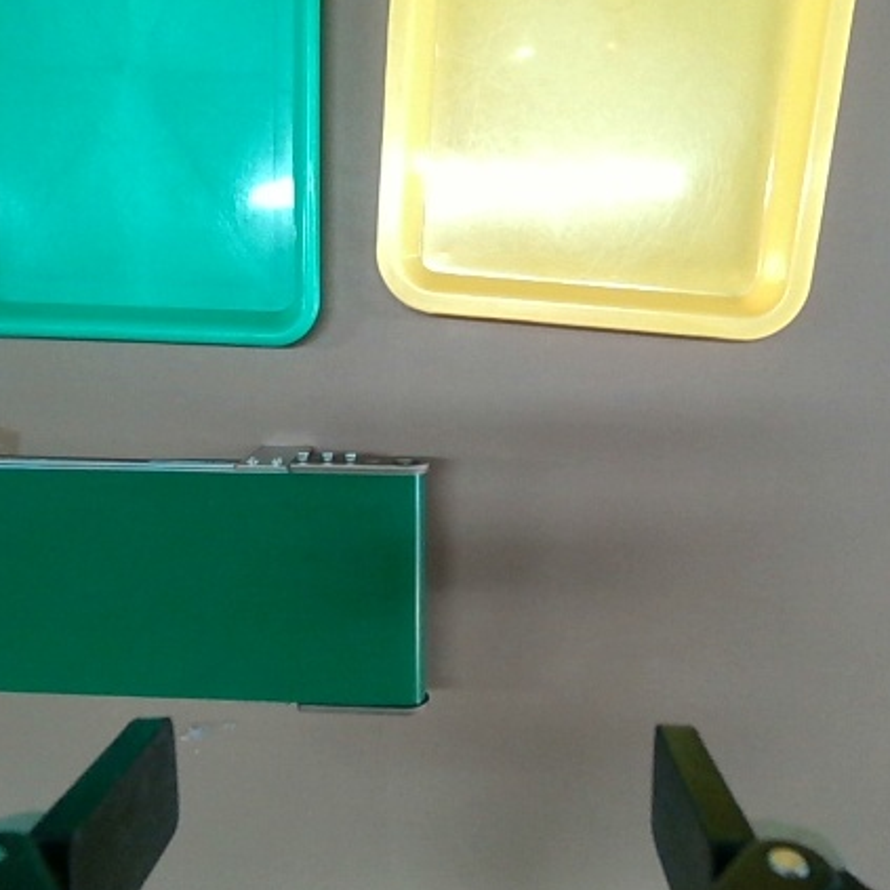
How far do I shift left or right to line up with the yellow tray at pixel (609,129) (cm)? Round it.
right: 10cm
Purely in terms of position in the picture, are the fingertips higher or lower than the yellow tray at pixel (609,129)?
lower
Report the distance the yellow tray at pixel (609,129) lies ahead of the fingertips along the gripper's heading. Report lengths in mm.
366mm
